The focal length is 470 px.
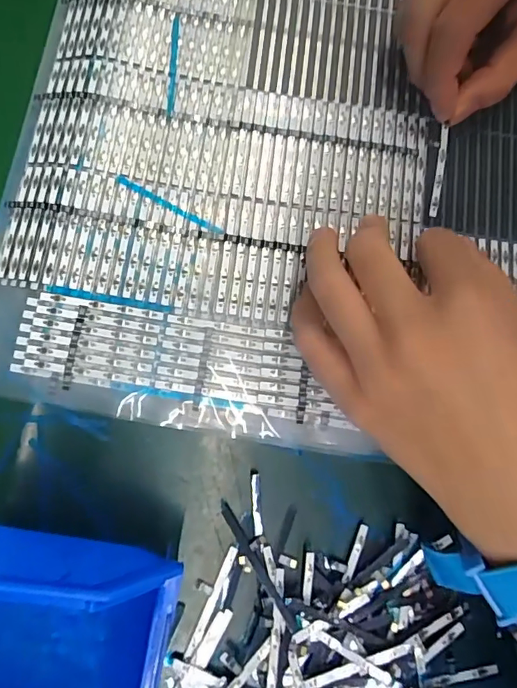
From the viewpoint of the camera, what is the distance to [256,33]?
0.245m

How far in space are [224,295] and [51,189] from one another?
0.103 metres

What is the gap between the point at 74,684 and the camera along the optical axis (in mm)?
227

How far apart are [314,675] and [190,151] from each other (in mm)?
256

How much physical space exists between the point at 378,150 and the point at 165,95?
4.70 inches

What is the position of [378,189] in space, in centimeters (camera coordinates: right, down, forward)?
(6.3, -8.6, 25.0)

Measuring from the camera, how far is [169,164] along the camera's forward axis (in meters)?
0.236

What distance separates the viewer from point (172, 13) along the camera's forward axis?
238 millimetres

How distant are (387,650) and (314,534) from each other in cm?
5.4

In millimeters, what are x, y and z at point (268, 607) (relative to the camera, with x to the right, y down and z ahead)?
(3, 116, 234)

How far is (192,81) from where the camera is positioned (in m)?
0.239

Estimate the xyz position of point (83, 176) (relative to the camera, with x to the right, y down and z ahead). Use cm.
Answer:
(-9.0, -8.8, 22.6)

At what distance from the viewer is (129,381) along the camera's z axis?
229 millimetres

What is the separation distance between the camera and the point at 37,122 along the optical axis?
0.232 meters

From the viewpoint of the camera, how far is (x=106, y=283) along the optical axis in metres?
0.228

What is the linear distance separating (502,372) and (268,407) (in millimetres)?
104

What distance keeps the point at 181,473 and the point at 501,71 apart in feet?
0.843

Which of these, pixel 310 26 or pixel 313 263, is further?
pixel 310 26

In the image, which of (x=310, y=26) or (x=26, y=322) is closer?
(x=26, y=322)

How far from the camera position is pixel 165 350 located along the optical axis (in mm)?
232

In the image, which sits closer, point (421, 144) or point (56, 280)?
point (56, 280)
